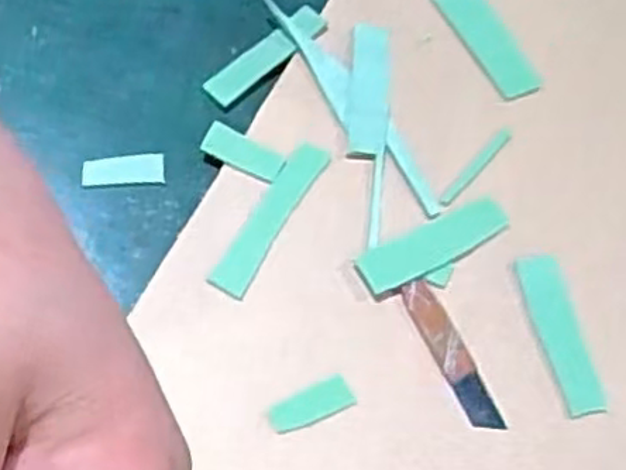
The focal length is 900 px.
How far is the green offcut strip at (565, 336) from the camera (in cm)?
50.4
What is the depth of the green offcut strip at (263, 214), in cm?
52.3
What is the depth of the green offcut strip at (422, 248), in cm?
51.7
